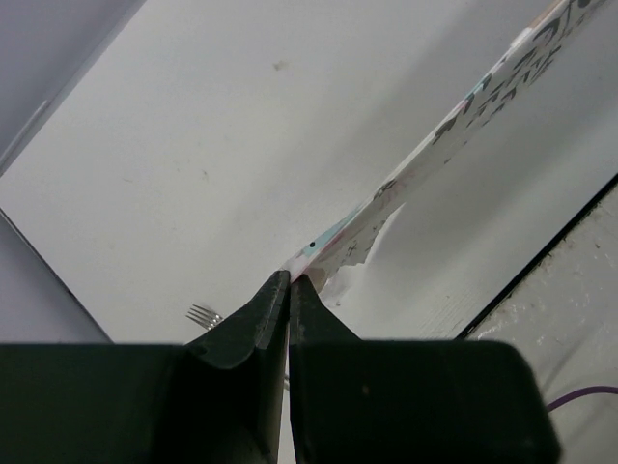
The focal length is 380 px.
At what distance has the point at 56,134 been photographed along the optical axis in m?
0.63

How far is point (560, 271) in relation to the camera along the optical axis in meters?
0.46

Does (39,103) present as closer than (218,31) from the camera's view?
No

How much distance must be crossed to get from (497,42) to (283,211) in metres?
0.37

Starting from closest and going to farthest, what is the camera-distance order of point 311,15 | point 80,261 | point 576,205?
point 576,205 < point 311,15 < point 80,261

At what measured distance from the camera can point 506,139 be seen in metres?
0.49

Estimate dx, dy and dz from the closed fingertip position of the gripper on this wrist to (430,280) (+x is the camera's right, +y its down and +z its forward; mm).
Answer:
(169, 39, 345)

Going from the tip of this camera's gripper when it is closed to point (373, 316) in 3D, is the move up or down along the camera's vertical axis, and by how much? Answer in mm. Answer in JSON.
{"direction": "down", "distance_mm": 88}

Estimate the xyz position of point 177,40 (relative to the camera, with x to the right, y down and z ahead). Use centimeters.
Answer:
(-20.5, -31.6, 59.7)

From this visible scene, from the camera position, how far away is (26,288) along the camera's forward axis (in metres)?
0.59

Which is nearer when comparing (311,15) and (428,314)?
(428,314)

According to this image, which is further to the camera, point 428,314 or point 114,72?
point 114,72

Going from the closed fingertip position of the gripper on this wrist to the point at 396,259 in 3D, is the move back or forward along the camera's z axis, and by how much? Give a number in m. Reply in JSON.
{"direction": "forward", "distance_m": 0.355}

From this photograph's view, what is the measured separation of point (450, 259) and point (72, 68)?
67.5cm

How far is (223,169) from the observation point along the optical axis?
1.848 ft

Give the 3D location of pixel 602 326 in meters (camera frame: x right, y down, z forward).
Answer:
(0.357, 0.106, 0.449)

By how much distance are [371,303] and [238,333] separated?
0.44m

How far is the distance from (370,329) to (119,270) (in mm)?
394

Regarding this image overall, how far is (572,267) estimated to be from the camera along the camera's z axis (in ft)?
1.51

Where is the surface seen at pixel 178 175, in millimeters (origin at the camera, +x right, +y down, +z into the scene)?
(-195, -96, 578)

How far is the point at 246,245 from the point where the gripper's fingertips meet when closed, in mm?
406

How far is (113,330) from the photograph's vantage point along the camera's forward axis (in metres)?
0.58

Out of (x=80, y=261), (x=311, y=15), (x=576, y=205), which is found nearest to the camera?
(x=576, y=205)

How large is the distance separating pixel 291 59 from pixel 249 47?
0.07m

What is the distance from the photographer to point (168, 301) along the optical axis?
567mm

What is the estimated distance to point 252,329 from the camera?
89mm

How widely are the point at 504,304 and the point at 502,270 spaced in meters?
0.04
